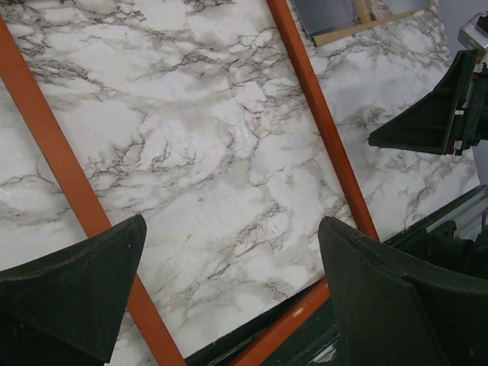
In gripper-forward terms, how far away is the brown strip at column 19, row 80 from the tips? approx. 14.2 cm
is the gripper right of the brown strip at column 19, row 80 yep
